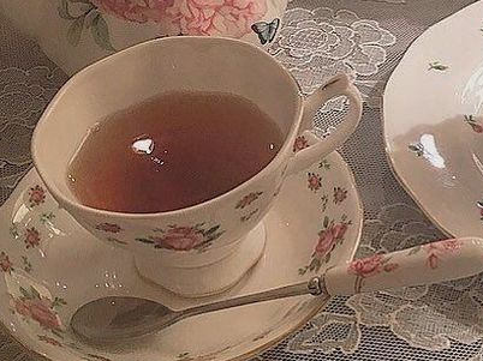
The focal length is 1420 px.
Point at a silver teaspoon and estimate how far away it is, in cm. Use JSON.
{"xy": [326, 283], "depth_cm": 53.9}
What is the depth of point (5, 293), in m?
0.557
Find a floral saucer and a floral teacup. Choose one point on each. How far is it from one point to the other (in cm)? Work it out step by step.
Floral saucer: at (95, 269), depth ≈ 58.2 cm
Floral teacup: at (216, 220), depth ≈ 53.3 cm
Difference across the image ≈ 6.2 cm
Depth difference = 58.2 - 53.3 = 4.9 cm
Straight-line distance = √(difference across the image² + depth difference²) = √(6.2² + 4.9²) = 7.9 cm
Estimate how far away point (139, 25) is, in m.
0.636
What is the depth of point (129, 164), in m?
0.570
